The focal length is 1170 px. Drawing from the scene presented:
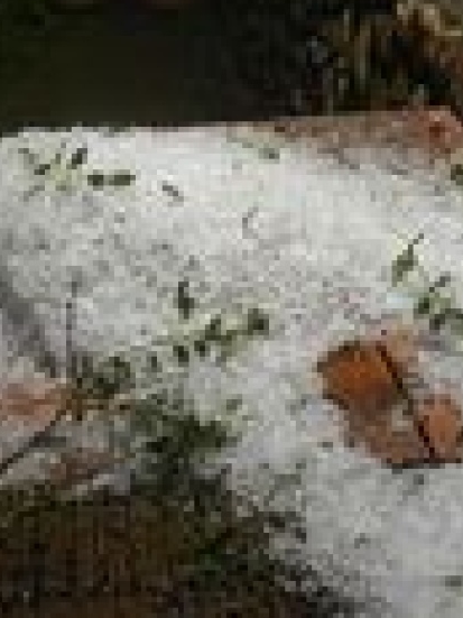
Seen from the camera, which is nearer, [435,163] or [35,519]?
[35,519]

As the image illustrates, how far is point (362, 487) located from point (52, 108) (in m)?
6.04

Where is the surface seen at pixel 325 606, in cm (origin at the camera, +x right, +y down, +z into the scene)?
(10, 33, 136)

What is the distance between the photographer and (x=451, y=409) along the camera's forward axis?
1.67 meters

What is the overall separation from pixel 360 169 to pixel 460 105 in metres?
1.37

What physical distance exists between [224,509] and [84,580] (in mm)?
217

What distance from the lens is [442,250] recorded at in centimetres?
209

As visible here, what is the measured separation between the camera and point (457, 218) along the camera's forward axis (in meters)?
2.20

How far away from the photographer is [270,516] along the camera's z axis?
4.91 feet

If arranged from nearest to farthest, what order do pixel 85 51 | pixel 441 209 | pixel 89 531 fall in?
pixel 89 531 → pixel 441 209 → pixel 85 51

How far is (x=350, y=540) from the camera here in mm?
1456

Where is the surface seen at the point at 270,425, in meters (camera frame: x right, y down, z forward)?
(0.05, 0.16, 1.66)

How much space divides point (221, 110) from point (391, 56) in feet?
9.52

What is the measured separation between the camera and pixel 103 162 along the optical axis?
7.68 feet

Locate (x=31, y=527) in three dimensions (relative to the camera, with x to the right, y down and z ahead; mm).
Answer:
(-246, 268, 1451)

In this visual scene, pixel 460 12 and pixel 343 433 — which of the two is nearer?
pixel 343 433

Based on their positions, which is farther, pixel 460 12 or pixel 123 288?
pixel 460 12

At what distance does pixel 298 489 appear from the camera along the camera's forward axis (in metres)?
1.54

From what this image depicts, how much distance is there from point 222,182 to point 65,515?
97 centimetres

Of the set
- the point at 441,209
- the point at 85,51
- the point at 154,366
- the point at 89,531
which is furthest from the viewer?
the point at 85,51

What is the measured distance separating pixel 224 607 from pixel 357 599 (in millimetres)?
153

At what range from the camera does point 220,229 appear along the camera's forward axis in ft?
6.94

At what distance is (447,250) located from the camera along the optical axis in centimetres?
209
